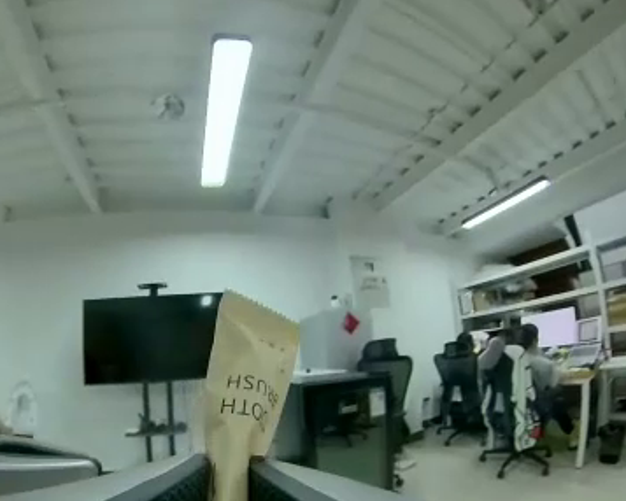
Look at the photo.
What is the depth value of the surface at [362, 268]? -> 471.2 centimetres
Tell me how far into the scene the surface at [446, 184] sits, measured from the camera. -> 501.1 centimetres
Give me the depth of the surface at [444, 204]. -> 571.0 centimetres
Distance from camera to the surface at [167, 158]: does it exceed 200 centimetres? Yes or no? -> yes
